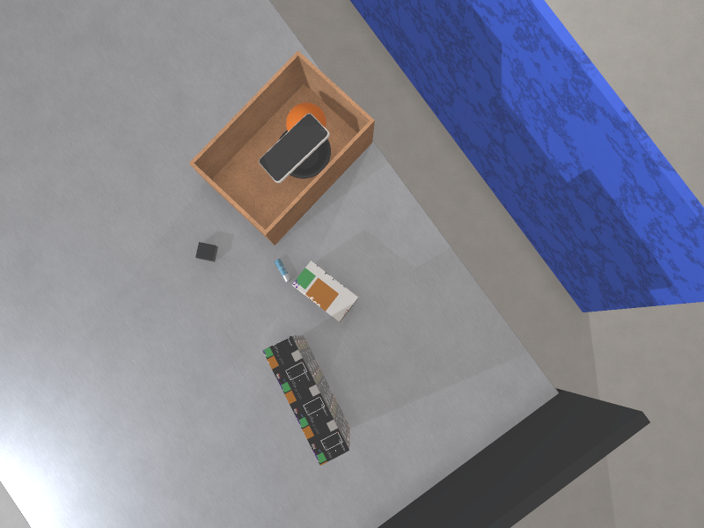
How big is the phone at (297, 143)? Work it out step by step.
True size ≈ 14.0 cm
Endpoints: (267, 173), (319, 123)
Size in pixels = √((319 − 267)² + (173 − 123)²) = 72 px
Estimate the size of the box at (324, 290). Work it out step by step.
True size ≈ 11.8 cm
Endpoints: (302, 273), (349, 310)
Size in pixels = √((349 − 302)² + (310 − 273)²) = 60 px
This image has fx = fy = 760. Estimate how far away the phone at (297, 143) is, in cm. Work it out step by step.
Depth = focal length × true size / size in pixels = 760 × 14.0 / 72 = 147.8 cm
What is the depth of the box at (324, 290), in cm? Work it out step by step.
Depth = focal length × true size / size in pixels = 760 × 11.8 / 60 = 149.5 cm
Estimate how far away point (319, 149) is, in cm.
160.3
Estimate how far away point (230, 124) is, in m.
1.444
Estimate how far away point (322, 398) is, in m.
1.252
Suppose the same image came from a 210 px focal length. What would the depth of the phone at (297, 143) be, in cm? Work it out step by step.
Depth = focal length × true size / size in pixels = 210 × 14.0 / 72 = 40.8 cm
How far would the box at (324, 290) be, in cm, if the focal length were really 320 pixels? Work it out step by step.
Depth = focal length × true size / size in pixels = 320 × 11.8 / 60 = 62.9 cm
